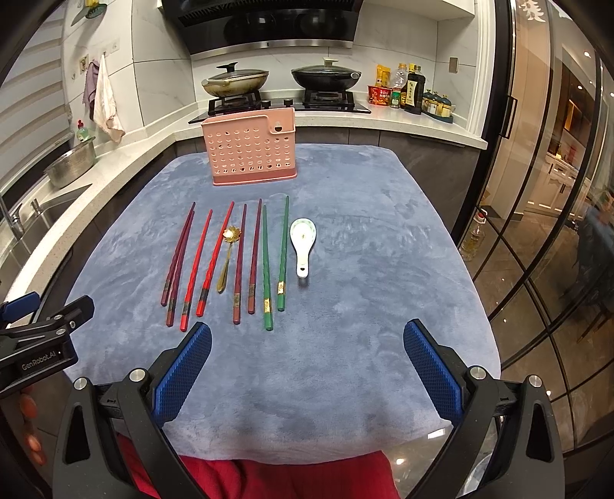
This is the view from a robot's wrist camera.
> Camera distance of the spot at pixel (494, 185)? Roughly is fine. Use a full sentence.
In camera coordinates, the spot at pixel (494, 185) has a depth of 182 centimetres.
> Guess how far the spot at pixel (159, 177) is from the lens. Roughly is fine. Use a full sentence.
From the lens, the spot at pixel (159, 177) is about 54 centimetres away.
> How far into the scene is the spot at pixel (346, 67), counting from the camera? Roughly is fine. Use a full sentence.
The range from the camera to the spot at pixel (346, 67) is 101 centimetres.
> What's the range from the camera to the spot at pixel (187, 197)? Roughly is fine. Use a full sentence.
In camera coordinates, the spot at pixel (187, 197) has a depth of 45 centimetres.
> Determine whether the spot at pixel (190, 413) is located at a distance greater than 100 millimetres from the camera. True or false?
true
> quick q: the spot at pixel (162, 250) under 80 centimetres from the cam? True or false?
true
